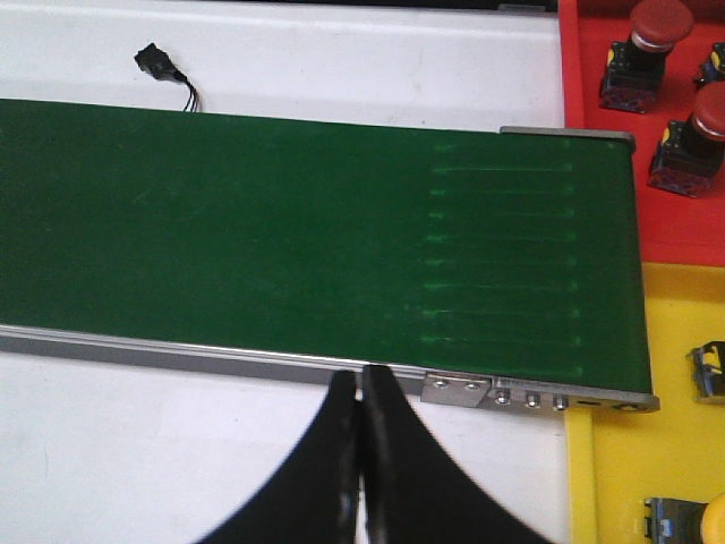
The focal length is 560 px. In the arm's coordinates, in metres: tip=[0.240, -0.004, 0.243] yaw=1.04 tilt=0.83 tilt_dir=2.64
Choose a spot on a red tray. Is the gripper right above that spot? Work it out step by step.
Red tray: at (681, 227)
Where the gripper would land: (383, 485)
Error right in the picture: about 0.204 m
Error up in the picture: about 0.164 m
Picture right, in the arm's axes = (cos(yaw), sin(yaw)) = (cos(1.04), sin(1.04)) = (0.506, 0.862)
Picture up, in the arm's axes = (-sin(yaw), cos(yaw)) = (-0.862, 0.506)
Move = error right * picture right + error up * picture up = 0.204 * (0.506, 0.862) + 0.164 * (-0.862, 0.506) = (-0.038, 0.259) m
Goal = tip + move = (0.240, -0.004) + (-0.038, 0.259) = (0.202, 0.255) m
Length of the move = sqrt((-0.038)^2 + 0.259^2) = 0.262 m
Lined up (within 0.02 m)? 0.262 >= 0.02, so no
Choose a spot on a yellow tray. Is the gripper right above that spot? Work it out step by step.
Yellow tray: at (628, 458)
Where the gripper would land: (383, 485)
Error right in the picture: about 0.139 m
Error up in the picture: about 0.018 m
Picture right, in the arm's axes = (cos(yaw), sin(yaw)) = (cos(1.04), sin(1.04)) = (0.506, 0.862)
Picture up, in the arm's axes = (-sin(yaw), cos(yaw)) = (-0.862, 0.506)
Move = error right * picture right + error up * picture up = 0.139 * (0.506, 0.862) + 0.018 * (-0.862, 0.506) = (0.055, 0.129) m
Goal = tip + move = (0.240, -0.004) + (0.055, 0.129) = (0.295, 0.125) m
Length of the move = sqrt(0.055^2 + 0.129^2) = 0.140 m
Lined up (within 0.02 m)? 0.140 >= 0.02, so no
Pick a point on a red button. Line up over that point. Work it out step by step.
Red button: at (660, 22)
Where the gripper would land: (383, 485)
Error right in the picture: about 0.184 m
Error up in the picture: about 0.269 m
Picture right, in the arm's axes = (cos(yaw), sin(yaw)) = (cos(1.04), sin(1.04)) = (0.506, 0.862)
Picture up, in the arm's axes = (-sin(yaw), cos(yaw)) = (-0.862, 0.506)
Move = error right * picture right + error up * picture up = 0.184 * (0.506, 0.862) + 0.269 * (-0.862, 0.506) = (-0.139, 0.295) m
Goal = tip + move = (0.240, -0.004) + (-0.139, 0.295) = (0.101, 0.291) m
Length of the move = sqrt((-0.139)^2 + 0.295^2) = 0.326 m
Already lined up (within 0.02 m)? 0.326 >= 0.02, so no
